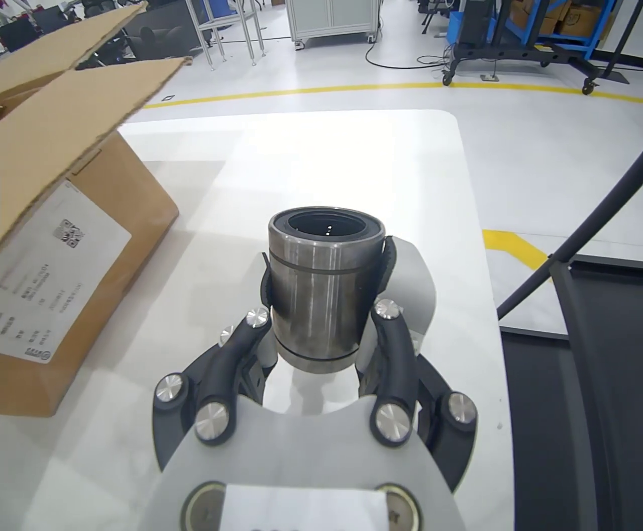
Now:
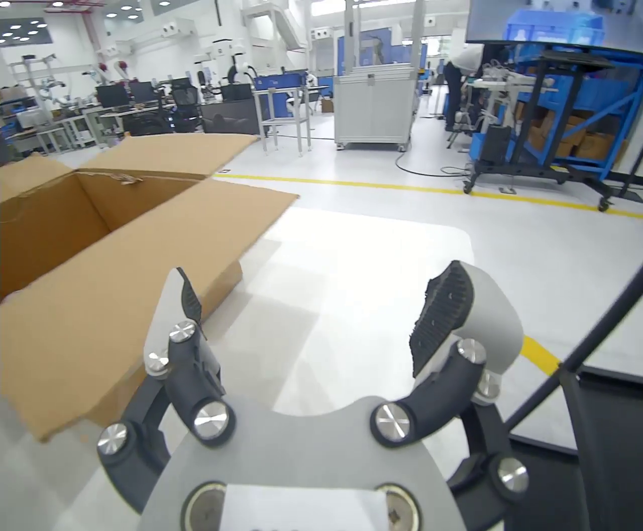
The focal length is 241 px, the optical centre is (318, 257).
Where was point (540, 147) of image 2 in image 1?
[523, 25]
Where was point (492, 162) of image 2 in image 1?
[472, 44]
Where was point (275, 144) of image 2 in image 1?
[221, 54]
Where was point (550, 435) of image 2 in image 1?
[531, 321]
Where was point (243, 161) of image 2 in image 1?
[187, 81]
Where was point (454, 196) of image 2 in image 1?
[433, 90]
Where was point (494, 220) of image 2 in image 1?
[477, 114]
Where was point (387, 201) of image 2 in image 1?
[360, 106]
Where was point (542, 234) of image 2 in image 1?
[527, 124]
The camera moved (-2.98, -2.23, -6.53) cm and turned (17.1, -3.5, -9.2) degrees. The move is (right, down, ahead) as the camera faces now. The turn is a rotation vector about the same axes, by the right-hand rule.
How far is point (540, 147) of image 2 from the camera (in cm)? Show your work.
Match in image 1: (523, 25)
Lens distortion: too large to triangulate
Depth ~ 229.8 cm
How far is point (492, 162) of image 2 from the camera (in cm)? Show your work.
Match in image 1: (472, 44)
Lens distortion: too large to triangulate
Depth ~ 205.9 cm
